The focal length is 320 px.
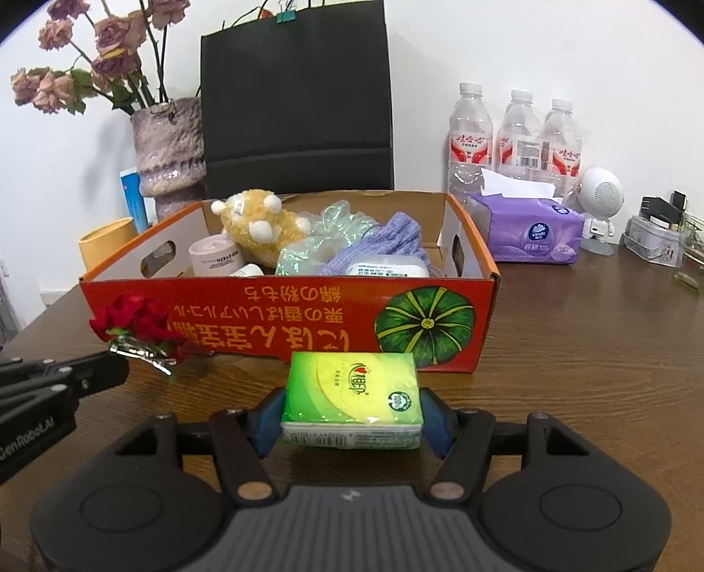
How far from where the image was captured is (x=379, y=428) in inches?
4.87

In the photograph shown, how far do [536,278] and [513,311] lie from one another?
0.089 meters

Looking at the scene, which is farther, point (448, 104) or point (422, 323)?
point (448, 104)

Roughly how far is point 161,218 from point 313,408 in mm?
487

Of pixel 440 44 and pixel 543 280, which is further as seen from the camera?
pixel 440 44

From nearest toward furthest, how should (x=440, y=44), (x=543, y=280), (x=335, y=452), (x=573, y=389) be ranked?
1. (x=335, y=452)
2. (x=573, y=389)
3. (x=543, y=280)
4. (x=440, y=44)

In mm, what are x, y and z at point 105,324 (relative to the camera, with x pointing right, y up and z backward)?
(-136, -3, -144)

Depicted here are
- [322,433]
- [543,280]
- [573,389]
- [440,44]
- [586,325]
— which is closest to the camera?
[322,433]

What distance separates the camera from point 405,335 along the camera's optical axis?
7.62 inches

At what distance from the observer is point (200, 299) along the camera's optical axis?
0.654 feet

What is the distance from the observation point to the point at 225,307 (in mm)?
201

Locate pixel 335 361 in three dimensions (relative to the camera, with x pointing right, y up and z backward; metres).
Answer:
(-0.007, -0.020, -0.151)

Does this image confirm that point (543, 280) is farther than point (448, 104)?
No

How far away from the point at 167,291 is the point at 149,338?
0.170 ft

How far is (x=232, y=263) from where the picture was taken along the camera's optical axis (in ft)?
0.980

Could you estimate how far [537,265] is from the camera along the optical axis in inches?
13.72

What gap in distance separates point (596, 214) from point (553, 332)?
0.307 meters

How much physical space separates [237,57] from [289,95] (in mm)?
100

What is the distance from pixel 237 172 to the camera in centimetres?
38.7

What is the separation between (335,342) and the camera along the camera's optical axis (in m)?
0.205

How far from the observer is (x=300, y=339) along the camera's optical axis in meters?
0.208

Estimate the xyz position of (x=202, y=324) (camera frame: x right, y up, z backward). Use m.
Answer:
(-0.105, -0.005, -0.214)

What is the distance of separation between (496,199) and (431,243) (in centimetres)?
9.9
